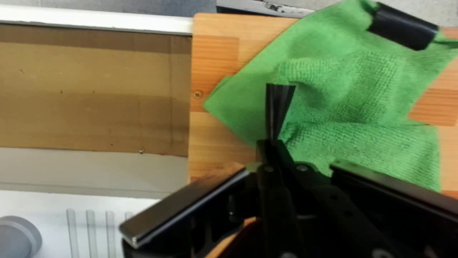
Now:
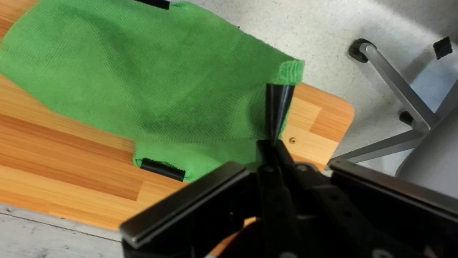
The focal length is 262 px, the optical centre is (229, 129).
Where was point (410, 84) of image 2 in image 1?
out of view
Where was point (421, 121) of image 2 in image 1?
out of view
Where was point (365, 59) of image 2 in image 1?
out of view
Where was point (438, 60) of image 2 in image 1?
out of view
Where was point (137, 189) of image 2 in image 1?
hidden
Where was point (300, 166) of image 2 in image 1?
on the gripper
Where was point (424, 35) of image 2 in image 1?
out of view
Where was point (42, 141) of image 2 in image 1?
hidden
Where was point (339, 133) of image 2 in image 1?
out of view
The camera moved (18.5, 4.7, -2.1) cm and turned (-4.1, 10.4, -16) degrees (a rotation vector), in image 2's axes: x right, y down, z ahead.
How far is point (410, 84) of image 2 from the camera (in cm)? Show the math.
In image 1: out of view, so can't triangulate
Estimated depth ~ 94.0 cm
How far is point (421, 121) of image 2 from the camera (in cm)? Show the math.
In image 1: out of view, so can't triangulate
Estimated depth ~ 79.4 cm
